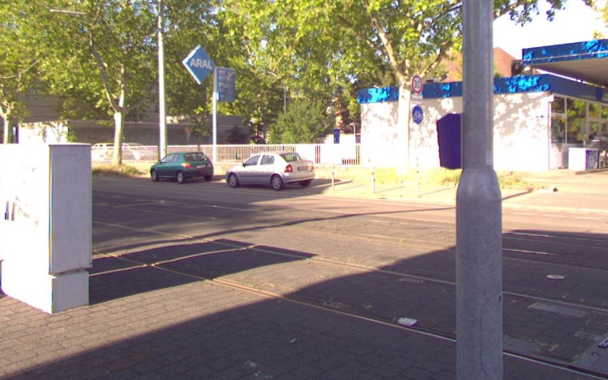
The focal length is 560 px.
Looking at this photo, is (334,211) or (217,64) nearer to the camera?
(334,211)

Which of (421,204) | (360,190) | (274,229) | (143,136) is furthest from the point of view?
(143,136)

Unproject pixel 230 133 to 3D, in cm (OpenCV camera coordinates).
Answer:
(-710, -545, 5532)

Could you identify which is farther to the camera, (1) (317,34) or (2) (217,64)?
(2) (217,64)

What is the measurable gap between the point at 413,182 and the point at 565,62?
797 cm

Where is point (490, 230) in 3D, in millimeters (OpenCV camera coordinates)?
(3048, 636, 9177)

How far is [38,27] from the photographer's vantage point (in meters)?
30.7

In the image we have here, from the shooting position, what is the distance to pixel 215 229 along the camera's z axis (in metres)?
9.72

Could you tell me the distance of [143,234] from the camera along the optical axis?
30.3 ft

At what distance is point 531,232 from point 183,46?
2600 cm

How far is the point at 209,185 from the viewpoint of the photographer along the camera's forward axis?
26.0 meters

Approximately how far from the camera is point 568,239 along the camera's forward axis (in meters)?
8.12

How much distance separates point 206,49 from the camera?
118ft

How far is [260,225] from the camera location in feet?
32.9

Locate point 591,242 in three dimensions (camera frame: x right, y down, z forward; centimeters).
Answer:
(403, 72, 782)

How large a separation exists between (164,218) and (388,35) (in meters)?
13.1

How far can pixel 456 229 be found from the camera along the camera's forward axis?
30.2 ft

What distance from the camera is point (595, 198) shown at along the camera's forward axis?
15.5 m

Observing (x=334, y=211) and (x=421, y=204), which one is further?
(x=421, y=204)

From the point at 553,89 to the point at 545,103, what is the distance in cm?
68

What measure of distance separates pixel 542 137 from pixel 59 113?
62.1 metres

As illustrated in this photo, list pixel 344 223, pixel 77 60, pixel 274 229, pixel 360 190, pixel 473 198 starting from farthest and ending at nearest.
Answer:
pixel 77 60 > pixel 360 190 > pixel 473 198 > pixel 344 223 > pixel 274 229

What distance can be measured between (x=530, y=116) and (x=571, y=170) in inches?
108
